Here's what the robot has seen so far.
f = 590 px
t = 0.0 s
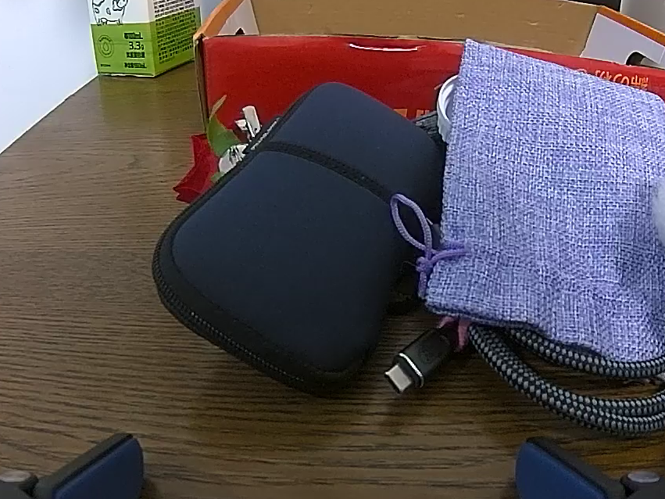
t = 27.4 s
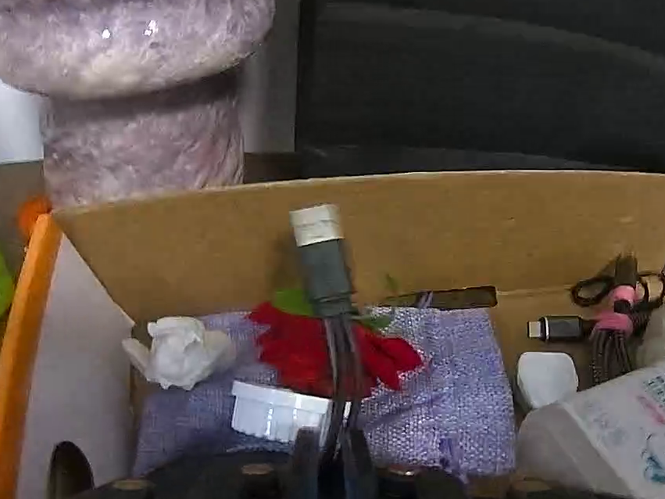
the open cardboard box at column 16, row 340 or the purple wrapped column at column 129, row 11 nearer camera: The open cardboard box.
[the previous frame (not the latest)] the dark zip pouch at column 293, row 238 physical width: 0.077 m.
